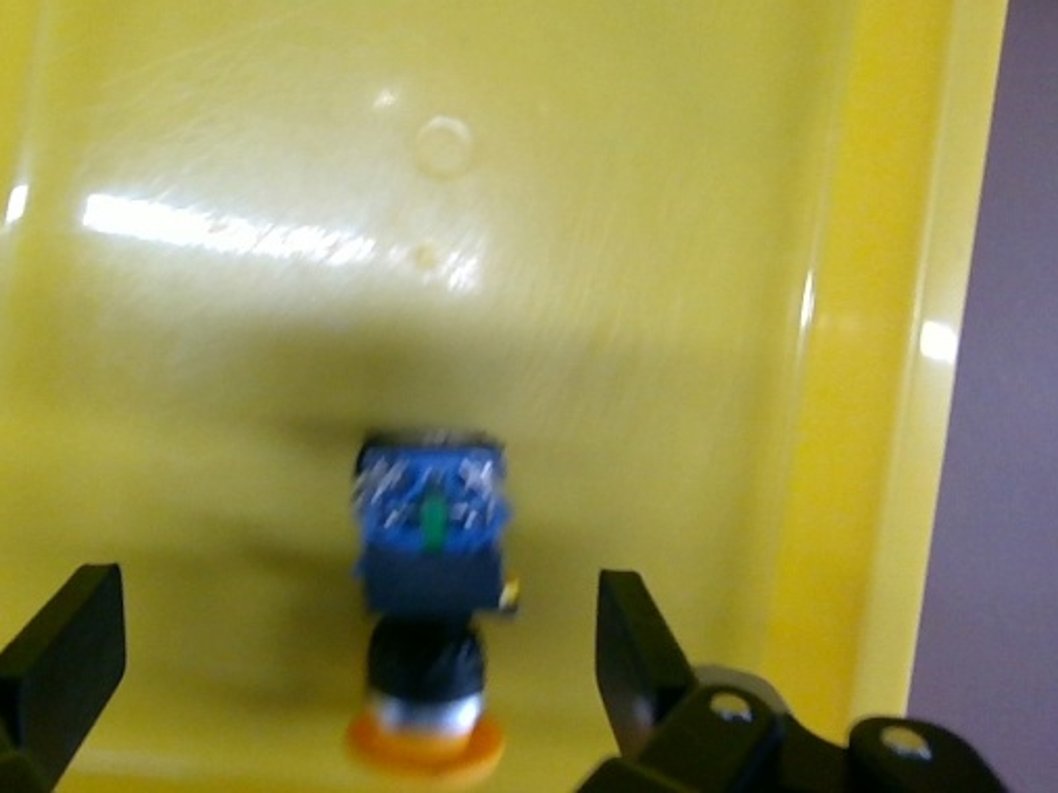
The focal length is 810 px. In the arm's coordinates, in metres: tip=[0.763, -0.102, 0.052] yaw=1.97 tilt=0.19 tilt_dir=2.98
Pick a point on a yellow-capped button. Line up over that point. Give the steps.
Yellow-capped button: pixel (430, 570)
Where the gripper would land: (363, 557)
Gap right in the picture ~ 0.015 m
Gap up in the picture ~ -0.003 m
Picture right, in the arm's axes = (cos(yaw), sin(yaw)) = (cos(1.97), sin(1.97)) = (-0.389, 0.921)
Picture up, in the arm's axes = (-sin(yaw), cos(yaw)) = (-0.921, -0.389)
Move = gap right * picture right + gap up * picture up = 0.015 * (-0.389, 0.921) + (-0.003) * (-0.921, -0.389) = (-0.003, 0.015) m
New position = tip + move = (0.763, -0.102) + (-0.003, 0.015) = (0.760, -0.087) m
Length of the move = sqrt((-0.003)**2 + 0.015**2) = 0.015 m
Lined up already (within 0.02 m)? 0.015 < 0.02, so yes
